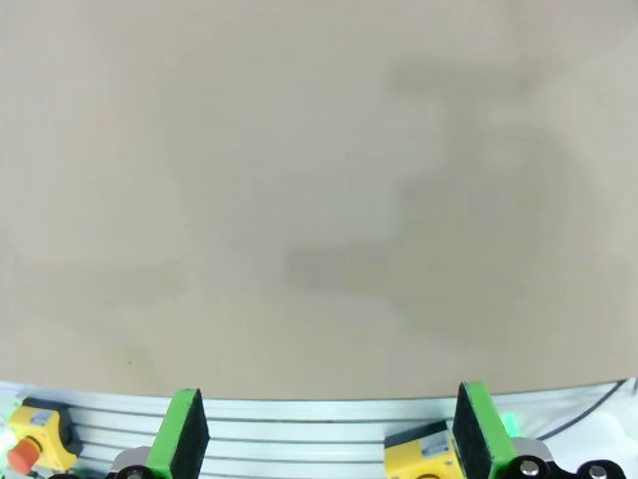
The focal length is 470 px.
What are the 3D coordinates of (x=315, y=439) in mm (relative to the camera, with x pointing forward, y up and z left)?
(491, -223, 4)

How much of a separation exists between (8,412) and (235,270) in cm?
50.4

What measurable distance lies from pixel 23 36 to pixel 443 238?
1.056 ft

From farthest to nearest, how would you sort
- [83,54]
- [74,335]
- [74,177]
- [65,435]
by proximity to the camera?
[65,435] > [74,335] > [74,177] > [83,54]

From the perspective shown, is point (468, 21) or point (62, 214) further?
point (62, 214)

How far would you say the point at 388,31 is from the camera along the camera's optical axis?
0.249 m

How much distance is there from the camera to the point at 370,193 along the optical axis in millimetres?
276

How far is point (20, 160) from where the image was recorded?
0.293 m

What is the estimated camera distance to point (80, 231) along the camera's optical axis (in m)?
0.303

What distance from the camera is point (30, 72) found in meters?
0.274

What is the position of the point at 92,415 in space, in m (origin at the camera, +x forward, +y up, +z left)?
(0.523, -0.222, 0.292)

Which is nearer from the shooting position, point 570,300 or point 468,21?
point 468,21

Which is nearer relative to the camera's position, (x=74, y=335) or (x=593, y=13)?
(x=593, y=13)

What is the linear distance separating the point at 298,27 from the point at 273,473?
1.578 ft

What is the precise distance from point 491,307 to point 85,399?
49.3cm

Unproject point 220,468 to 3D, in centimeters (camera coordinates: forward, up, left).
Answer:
(52.1, -27.9, 12.3)

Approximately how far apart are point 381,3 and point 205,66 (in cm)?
11.0

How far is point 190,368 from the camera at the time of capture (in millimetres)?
324

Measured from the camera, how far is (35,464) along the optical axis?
48.5cm

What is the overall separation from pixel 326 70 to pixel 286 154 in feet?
0.180

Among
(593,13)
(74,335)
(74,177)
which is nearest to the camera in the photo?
(593,13)

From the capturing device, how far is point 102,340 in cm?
32.6

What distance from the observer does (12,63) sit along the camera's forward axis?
273 millimetres
